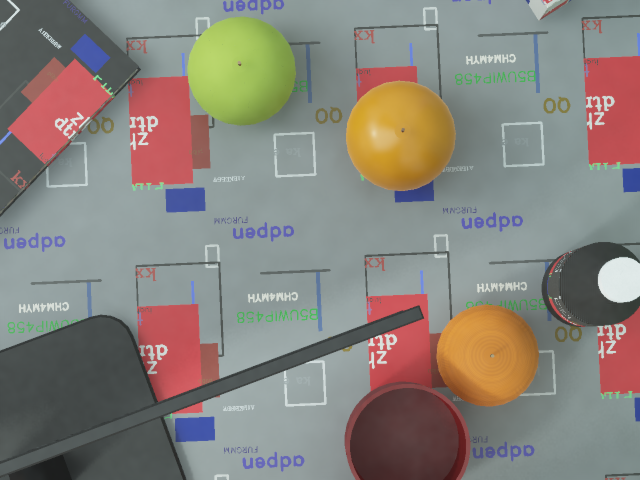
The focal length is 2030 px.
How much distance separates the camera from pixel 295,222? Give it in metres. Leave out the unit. 1.59
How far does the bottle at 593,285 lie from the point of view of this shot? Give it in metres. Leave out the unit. 1.40
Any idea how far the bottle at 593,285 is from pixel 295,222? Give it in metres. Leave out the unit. 0.29
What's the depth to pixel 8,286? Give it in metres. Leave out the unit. 1.59
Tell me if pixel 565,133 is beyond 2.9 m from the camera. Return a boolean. false
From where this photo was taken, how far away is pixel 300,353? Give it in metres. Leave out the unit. 1.11
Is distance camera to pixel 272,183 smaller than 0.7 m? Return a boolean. false
